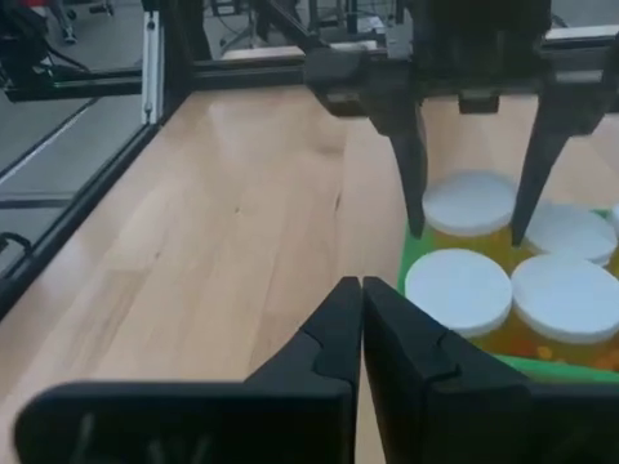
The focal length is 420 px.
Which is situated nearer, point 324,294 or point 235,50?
point 324,294

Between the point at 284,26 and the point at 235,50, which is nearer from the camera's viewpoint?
the point at 284,26

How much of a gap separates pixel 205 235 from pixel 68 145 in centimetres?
262.3

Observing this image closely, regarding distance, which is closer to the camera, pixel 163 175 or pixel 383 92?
pixel 383 92

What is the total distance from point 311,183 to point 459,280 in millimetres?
224

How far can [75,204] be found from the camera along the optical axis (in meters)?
0.401

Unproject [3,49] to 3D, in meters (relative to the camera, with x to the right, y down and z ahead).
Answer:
(-0.430, -0.256, 0.596)

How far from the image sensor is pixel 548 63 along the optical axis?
0.198m

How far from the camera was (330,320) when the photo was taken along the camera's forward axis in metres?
0.077

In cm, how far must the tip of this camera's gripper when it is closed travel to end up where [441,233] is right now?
11.5

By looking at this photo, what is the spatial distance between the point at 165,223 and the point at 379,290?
305 millimetres

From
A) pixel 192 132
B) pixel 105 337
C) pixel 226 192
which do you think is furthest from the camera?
pixel 192 132

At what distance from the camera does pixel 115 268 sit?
1.063 ft

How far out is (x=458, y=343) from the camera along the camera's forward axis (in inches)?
2.68

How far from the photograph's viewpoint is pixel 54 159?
94.37 inches

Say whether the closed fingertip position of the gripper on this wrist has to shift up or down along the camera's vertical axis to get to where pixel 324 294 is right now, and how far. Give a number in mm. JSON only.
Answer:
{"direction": "down", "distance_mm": 23}

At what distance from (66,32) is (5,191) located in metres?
2.402

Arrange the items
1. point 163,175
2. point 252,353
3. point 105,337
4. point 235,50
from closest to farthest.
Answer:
point 252,353
point 105,337
point 163,175
point 235,50

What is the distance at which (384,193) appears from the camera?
36.3cm

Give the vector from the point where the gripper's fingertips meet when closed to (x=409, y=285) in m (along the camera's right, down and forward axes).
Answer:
(0.031, 0.006, 0.079)

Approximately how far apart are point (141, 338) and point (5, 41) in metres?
0.558

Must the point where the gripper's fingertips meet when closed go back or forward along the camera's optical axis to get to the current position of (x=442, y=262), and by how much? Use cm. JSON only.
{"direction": "forward", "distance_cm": 8.6}

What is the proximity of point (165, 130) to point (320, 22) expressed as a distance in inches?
117.35

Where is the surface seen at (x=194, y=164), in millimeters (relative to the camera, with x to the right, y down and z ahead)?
(-120, -71, 441)

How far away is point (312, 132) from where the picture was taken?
46.8 centimetres

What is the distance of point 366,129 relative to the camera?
1.505ft

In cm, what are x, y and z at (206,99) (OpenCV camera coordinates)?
(-14.0, -18.1, 57.8)
